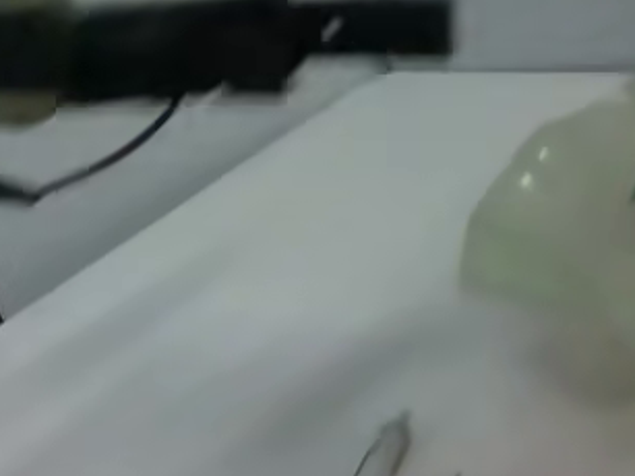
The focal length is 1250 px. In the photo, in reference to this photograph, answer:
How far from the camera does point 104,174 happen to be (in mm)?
926

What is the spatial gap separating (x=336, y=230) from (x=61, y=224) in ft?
0.887

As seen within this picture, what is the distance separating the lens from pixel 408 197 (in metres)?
0.732

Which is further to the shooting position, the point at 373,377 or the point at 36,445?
the point at 36,445

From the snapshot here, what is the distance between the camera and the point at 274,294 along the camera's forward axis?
69.6 centimetres

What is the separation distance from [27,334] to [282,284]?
215 millimetres

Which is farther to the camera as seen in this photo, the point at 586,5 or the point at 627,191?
the point at 586,5

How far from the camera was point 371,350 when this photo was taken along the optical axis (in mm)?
588

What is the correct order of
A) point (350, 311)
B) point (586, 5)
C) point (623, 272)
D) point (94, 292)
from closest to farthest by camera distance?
point (623, 272)
point (350, 311)
point (586, 5)
point (94, 292)

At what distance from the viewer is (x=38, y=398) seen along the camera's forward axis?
0.722 m

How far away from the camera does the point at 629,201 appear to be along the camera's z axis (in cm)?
54.5

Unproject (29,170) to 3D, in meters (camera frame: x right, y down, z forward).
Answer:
(-0.209, -0.048, 0.900)

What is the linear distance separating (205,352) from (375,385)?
5.59 inches

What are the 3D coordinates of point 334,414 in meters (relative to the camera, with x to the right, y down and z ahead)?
(0.007, 0.076, 0.552)

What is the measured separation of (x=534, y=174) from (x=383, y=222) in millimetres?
178

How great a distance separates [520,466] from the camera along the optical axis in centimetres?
46.1

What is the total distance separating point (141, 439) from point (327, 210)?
0.708 ft

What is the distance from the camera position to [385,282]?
2.113 ft

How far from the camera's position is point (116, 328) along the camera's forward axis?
2.497 ft

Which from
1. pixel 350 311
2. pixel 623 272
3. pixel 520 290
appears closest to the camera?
pixel 520 290

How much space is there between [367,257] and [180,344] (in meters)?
0.114

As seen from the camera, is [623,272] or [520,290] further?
[623,272]

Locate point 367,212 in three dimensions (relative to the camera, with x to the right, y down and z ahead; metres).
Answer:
(0.029, -0.015, 0.741)
